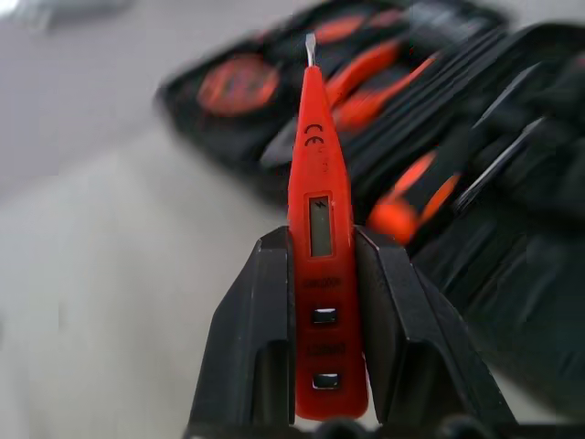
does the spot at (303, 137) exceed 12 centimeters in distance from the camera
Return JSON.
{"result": false}
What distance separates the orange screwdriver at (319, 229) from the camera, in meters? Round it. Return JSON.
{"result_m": 0.09}
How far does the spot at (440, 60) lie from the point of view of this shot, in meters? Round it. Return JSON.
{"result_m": 0.22}
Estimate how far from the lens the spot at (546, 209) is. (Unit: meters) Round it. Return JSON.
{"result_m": 0.15}
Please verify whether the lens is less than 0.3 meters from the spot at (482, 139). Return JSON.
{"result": true}
